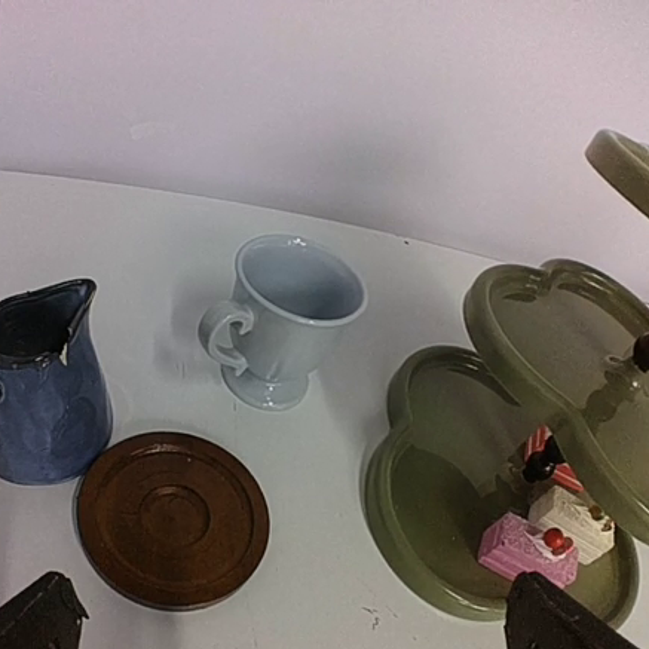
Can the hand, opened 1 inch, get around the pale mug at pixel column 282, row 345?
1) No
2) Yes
1
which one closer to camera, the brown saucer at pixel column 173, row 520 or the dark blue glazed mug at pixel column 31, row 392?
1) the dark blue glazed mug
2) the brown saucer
1
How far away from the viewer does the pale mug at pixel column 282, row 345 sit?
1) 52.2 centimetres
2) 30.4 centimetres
2
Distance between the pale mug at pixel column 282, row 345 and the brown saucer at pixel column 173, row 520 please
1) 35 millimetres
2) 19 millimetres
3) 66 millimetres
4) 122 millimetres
4
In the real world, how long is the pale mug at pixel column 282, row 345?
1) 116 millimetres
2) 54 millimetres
1
